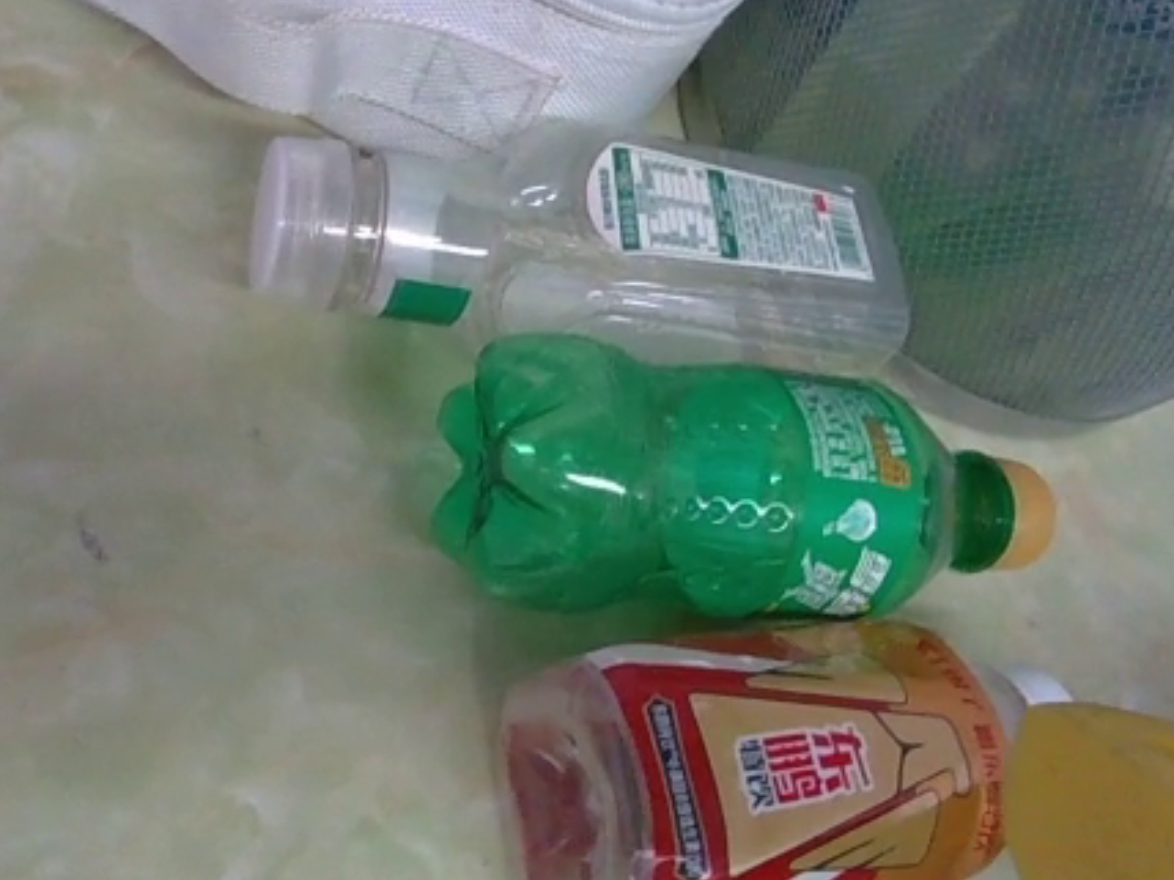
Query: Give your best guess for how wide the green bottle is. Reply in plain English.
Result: 0.06 m or so.
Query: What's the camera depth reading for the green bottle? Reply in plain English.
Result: 0.23 m.
